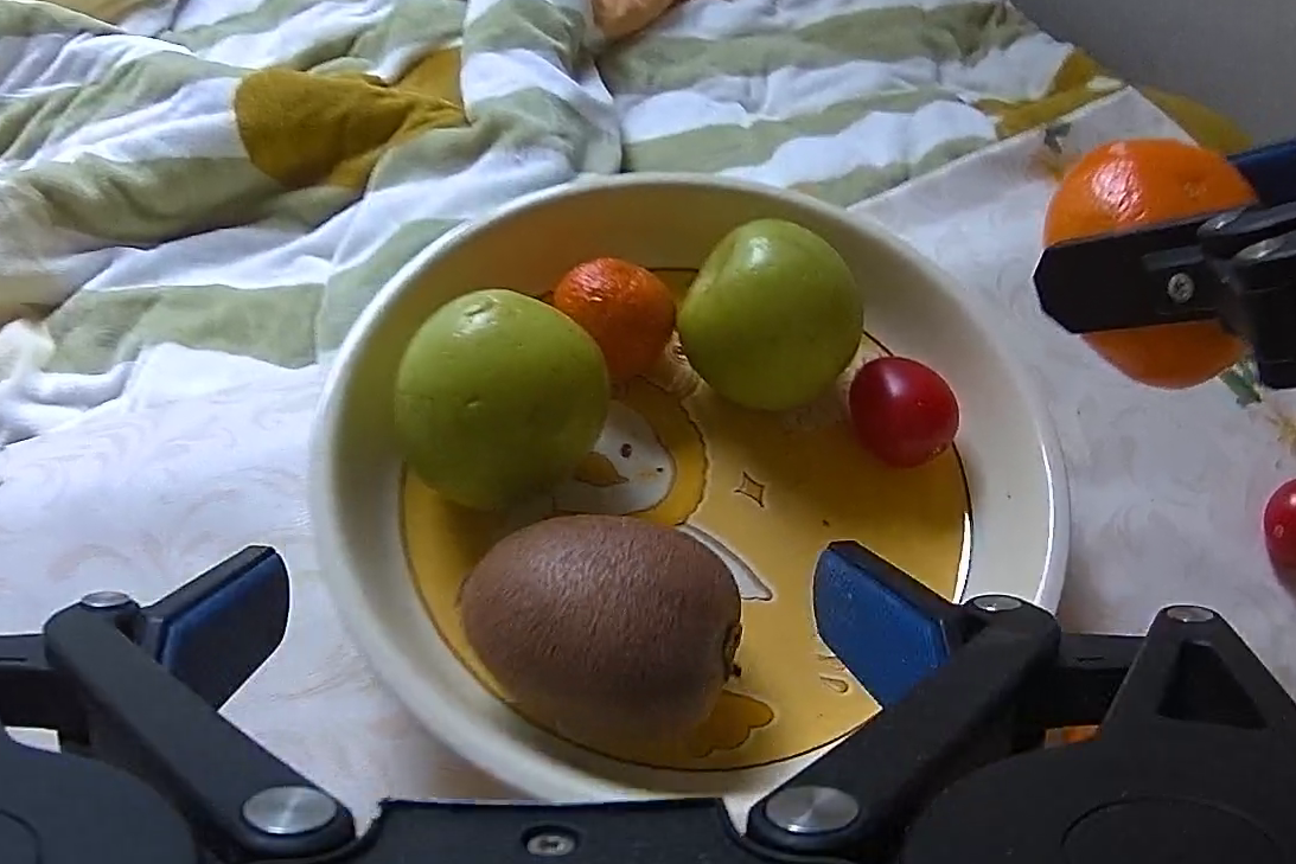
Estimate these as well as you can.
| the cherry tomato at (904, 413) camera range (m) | 0.226 |
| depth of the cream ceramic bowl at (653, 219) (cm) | 27.4 |
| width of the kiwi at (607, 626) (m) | 0.060 |
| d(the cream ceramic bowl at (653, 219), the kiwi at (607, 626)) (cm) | 14.2 |
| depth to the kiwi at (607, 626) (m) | 0.172 |
